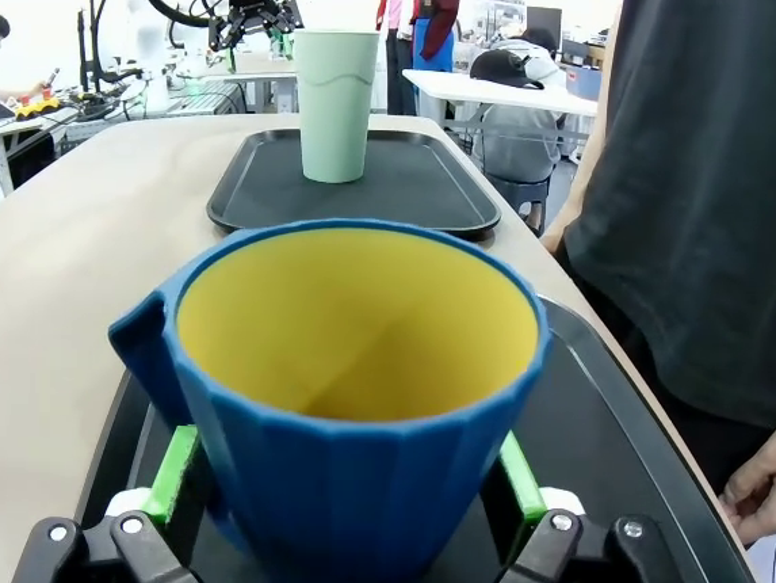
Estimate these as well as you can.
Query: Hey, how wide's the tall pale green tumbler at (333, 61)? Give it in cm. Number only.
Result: 7.1
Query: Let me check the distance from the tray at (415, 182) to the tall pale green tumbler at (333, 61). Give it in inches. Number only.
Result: 6.3
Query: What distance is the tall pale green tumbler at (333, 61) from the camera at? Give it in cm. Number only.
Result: 43.4
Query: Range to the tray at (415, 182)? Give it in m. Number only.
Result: 0.526
